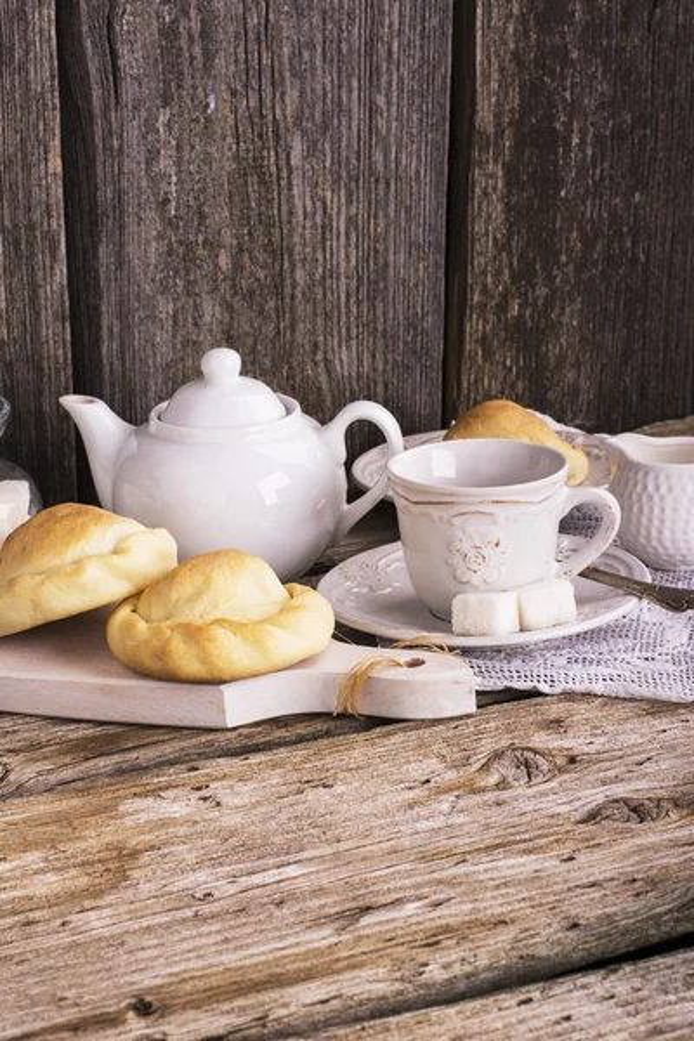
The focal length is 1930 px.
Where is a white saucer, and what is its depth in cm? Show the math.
Position in the image: (405, 616)
Endpoints: (325, 595), (637, 599)
Size in the image = √((637 − 325)² + (599 − 595)²) = 312 px
Physical size ≈ 17.6 cm
Depth = focal length × physical size / size in the image = 1930 × 17.6 / 312 = 108.9 cm
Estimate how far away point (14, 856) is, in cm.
86.3
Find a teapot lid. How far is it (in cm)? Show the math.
Position in the image: (222, 396)
Endpoints: (169, 401), (276, 396)
Size in the image = √((276 − 169)² + (401 − 396)²) = 107 px
Physical size ≈ 6.1 cm
Depth = focal length × physical size / size in the image = 1930 × 6.1 / 107 = 110.0 cm
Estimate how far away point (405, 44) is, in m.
1.293
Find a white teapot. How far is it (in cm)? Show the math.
Position in the image: (231, 465)
Endpoints: (85, 441), (384, 493)
Size in the image = √((384 − 85)² + (493 − 441)²) = 303 px
Physical size ≈ 17.1 cm
Depth = focal length × physical size / size in the image = 1930 × 17.1 / 303 = 108.9 cm
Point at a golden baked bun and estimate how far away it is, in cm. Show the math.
Position in the image: (219, 621)
Endpoints: (106, 630), (332, 613)
Size in the image = √((332 − 106)² + (630 − 613)²) = 227 px
Physical size ≈ 11.4 cm
Depth = focal length × physical size / size in the image = 1930 × 11.4 / 227 = 96.9 cm
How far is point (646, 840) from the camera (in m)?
0.869
